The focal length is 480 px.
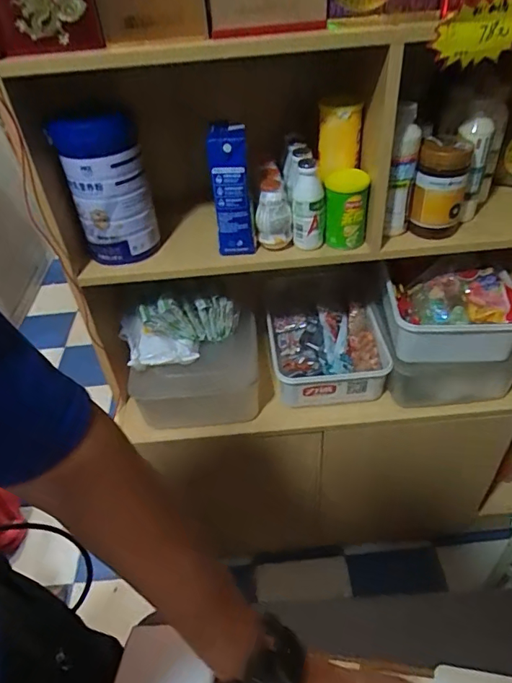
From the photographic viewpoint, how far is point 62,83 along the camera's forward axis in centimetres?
71.0

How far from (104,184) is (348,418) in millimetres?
605

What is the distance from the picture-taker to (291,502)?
1062 mm

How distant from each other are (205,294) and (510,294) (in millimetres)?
549

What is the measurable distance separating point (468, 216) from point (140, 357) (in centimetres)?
64.6

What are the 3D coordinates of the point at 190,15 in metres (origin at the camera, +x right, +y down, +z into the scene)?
(-0.080, -0.393, 0.575)

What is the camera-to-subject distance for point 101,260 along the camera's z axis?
0.81 m

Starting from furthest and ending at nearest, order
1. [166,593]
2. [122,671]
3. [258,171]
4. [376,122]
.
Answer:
[258,171], [376,122], [122,671], [166,593]

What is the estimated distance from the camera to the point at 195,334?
3.083ft

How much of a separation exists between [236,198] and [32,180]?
29.2 cm

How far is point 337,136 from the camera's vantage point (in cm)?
73.0

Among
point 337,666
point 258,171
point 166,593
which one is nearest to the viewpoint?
point 166,593

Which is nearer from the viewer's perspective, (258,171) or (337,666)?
(337,666)

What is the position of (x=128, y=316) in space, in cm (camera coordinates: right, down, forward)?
(-24.7, -4.8, 92.5)

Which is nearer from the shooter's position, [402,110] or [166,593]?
[166,593]

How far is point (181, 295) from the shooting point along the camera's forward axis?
903mm

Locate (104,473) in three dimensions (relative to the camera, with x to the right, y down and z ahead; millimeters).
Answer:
(-105, 91, 331)

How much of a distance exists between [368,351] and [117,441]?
69.2cm

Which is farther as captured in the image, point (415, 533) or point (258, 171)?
point (415, 533)

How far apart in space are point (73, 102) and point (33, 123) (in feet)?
0.23

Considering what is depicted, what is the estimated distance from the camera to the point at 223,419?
0.92 m

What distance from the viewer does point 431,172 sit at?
72.5 centimetres

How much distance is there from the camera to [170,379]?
90.6 centimetres
